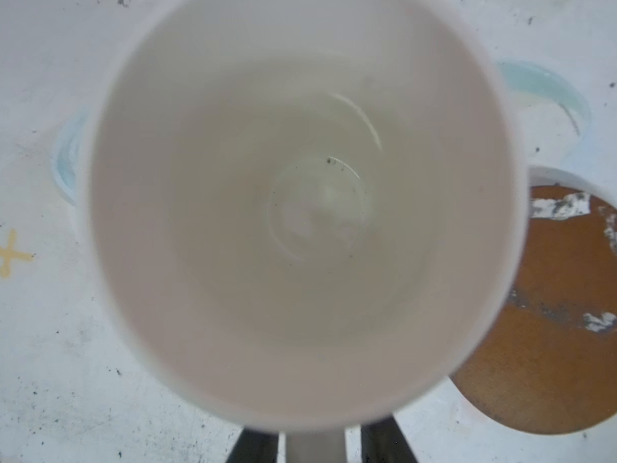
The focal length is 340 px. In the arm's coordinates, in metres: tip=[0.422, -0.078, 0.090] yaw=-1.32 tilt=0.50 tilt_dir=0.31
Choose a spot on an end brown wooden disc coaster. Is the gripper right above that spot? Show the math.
End brown wooden disc coaster: pixel (561, 363)
Where the gripper would land: (323, 412)
Error right in the image ~ 0.110 m
Error up in the image ~ -0.012 m, ignoring height (the point only appears above the landing spot because of the viewpoint)
Image right, in the arm's axes = (cos(yaw), sin(yaw)) = (cos(-1.32), sin(-1.32)) = (0.248, -0.969)
Image up, in the arm's axes = (-sin(yaw), cos(yaw)) = (0.969, 0.248)
Move = error right * image right + error up * image up = 0.110 * (0.248, -0.969) + (-0.012) * (0.969, 0.248) = (0.016, -0.110) m
Goal = tip + move = (0.422, -0.078) + (0.016, -0.110) = (0.438, -0.188) m
Length of the move = sqrt(0.016**2 + (-0.110)**2) = 0.111 m
Lined up (within 0.02 m)? 0.111 >= 0.02, so no
